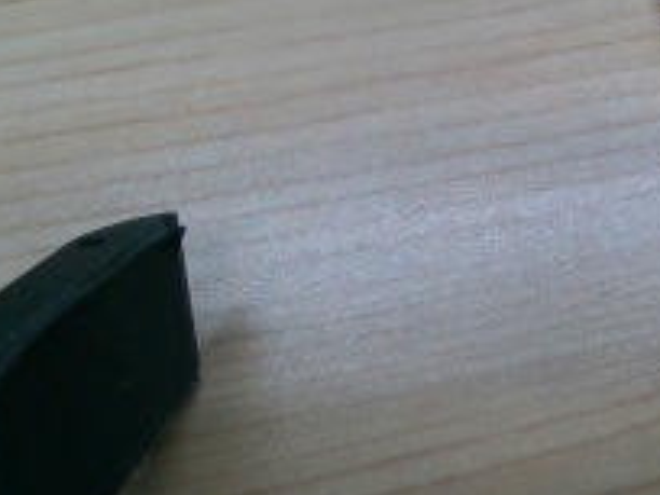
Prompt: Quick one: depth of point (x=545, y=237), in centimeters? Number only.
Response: 10.2

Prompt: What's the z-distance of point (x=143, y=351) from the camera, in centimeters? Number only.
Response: 8.0

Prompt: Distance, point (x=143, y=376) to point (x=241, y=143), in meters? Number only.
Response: 0.048

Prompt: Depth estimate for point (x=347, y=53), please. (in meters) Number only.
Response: 0.121

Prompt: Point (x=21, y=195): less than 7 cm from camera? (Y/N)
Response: N.

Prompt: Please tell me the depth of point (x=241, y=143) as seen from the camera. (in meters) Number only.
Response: 0.117

